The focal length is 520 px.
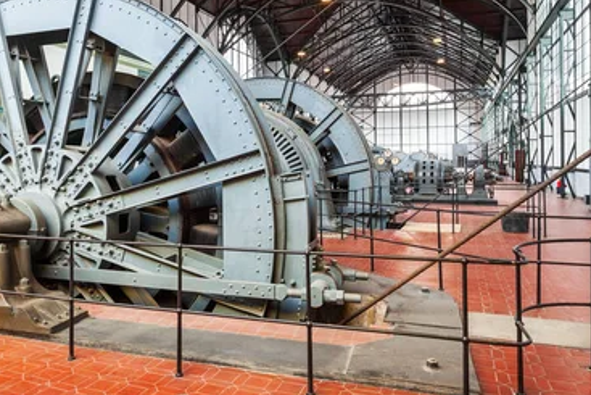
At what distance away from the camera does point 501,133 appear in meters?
38.6

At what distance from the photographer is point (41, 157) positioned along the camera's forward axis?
5299 mm

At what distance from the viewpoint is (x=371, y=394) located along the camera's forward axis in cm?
333

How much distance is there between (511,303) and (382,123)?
48.9 m

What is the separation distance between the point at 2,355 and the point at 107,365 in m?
0.86

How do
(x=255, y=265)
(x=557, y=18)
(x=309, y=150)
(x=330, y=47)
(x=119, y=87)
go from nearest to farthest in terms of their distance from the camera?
1. (x=255, y=265)
2. (x=119, y=87)
3. (x=309, y=150)
4. (x=557, y=18)
5. (x=330, y=47)

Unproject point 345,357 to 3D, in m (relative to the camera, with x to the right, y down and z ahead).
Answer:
(0.33, 1.09, 3.81)

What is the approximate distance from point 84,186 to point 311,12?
26740 mm

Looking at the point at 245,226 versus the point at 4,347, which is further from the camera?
the point at 245,226

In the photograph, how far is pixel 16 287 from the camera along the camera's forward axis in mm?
4371

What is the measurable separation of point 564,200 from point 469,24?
61.3ft

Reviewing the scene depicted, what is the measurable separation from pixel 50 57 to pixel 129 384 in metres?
8.74

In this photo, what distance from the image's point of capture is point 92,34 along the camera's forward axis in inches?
207

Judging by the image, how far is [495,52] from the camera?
124ft

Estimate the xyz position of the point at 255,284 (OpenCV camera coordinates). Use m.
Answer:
(-0.38, 0.77, 4.79)

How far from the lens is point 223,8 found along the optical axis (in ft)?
75.3

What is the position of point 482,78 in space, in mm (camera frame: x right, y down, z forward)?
(15466, -10116, 45692)

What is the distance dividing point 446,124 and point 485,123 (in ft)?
11.9

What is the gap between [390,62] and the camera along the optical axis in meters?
48.9

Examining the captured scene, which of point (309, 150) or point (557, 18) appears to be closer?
point (309, 150)

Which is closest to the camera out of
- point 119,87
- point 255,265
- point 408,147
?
point 255,265

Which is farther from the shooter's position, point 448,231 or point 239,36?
point 239,36

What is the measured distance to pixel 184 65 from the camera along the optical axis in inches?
194
